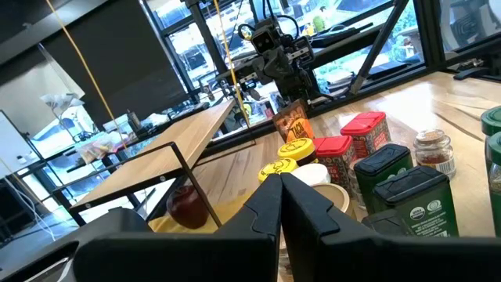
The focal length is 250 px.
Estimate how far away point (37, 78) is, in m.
2.03
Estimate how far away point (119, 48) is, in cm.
190.5
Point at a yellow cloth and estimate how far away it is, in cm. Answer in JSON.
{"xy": [162, 224], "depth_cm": 47.5}
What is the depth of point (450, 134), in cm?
39.9
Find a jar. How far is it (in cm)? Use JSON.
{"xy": [432, 142], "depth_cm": 30.7}
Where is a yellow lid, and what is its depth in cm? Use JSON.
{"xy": [298, 149], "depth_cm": 33.5}
